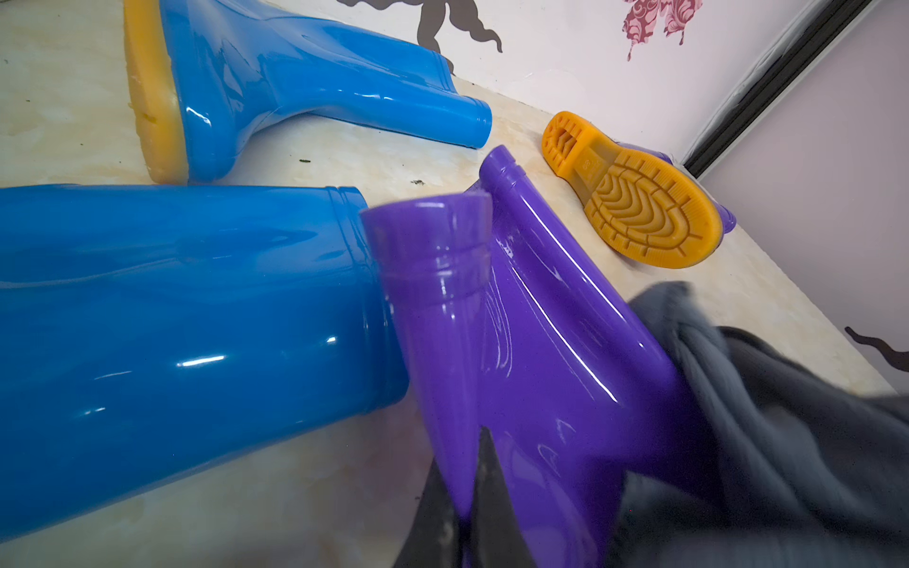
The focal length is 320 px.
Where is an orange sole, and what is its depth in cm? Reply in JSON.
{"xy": [651, 214], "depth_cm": 29.2}
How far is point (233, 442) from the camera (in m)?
0.11
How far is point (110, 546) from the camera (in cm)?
9.9
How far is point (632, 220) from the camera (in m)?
0.31
